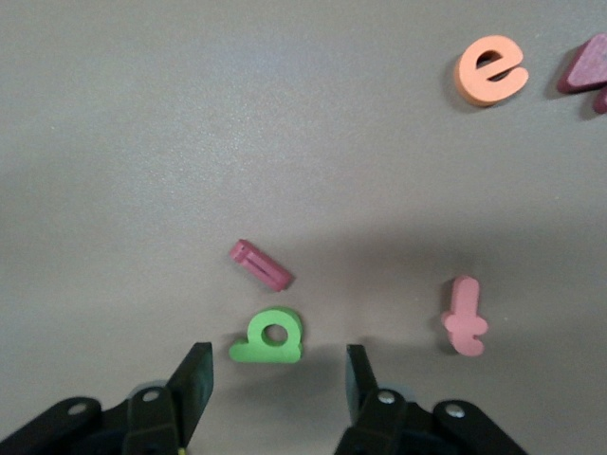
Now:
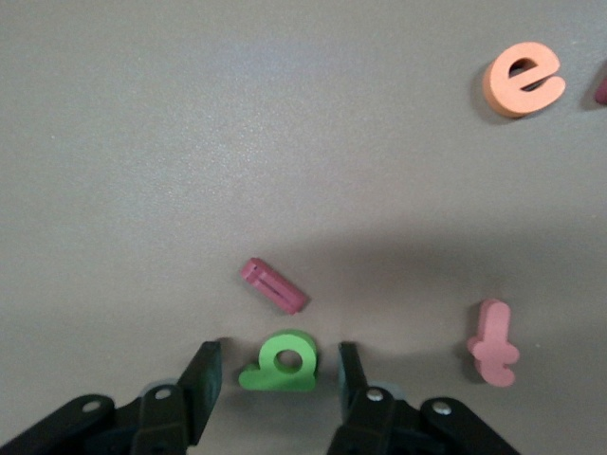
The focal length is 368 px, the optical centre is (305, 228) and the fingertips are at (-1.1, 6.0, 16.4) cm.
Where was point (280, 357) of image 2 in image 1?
[267, 331]
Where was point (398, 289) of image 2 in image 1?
[378, 268]
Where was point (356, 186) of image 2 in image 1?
[336, 171]
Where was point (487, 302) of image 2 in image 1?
[459, 279]
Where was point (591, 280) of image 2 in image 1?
[554, 256]
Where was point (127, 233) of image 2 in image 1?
[124, 218]
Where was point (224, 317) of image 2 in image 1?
[215, 295]
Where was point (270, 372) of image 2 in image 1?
[258, 345]
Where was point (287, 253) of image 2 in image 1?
[273, 235]
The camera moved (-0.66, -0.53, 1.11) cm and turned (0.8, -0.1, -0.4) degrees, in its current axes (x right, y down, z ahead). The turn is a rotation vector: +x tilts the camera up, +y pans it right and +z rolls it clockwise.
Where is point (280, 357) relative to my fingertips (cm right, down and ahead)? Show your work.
In image 1: (267, 331)
Lens distortion: small
Without the rotation = (267, 331) rotated by (-0.8, 0.1, 0.4) degrees = (267, 336)
Disparity in y = 336 - 357 = -21 px
Pixels from centre = 336 - 228 = 108 px
Depth = (focal length · move down - pixels from centre · move ahead) / disparity = (368 · (-0.53) - 108 · 1.11) / (-21) = (-195.04 - 119.88) / (-21) = -314.92 / (-21) = 15.0 cm
Right of the camera = (x - centre x) · depth / focal length = (280 - 305) · 15.0 / 368 = -1.0 cm
Down from the camera = (y - centre y) · depth / focal length = (357 - 228) · 15.0 / 368 = 5.3 cm
From the fingertips = (right, down, depth) - fingertips = (-1.0, 5.3, 15.0) - (-1.1, 6.0, 16.4) = (0.1, -0.7, -1.4) cm
Between the fingers? yes
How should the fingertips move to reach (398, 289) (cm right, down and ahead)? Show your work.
In image 1: (378, 268)
Lens distortion: small
Without the rotation = (378, 268) rotated by (-0.8, 0.1, 0.4) degrees = (378, 274)
Disparity in x = 378 - 398 = -20 px
Pixels from centre = 378 - 305 = 73 px
Depth = (focal length · move right - pixels from centre · move ahead) / disparity = (368 · (-0.66) - 73 · 1.11) / (-20) = (-242.88 - 81.03) / (-20) = -323.91 / (-20) = 16.2 cm
Right of the camera = (x - centre x) · depth / focal length = (398 - 305) · 16.2 / 368 = 4.1 cm
Down from the camera = (y - centre y) · depth / focal length = (289 - 228) · 16.2 / 368 = 2.7 cm
From the fingertips = (right, down, depth) - fingertips = (4.1, 2.7, 16.2) - (-1.1, 6.0, 16.4) = (5.2, -3.3, -0.2) cm
Between the fingers? no
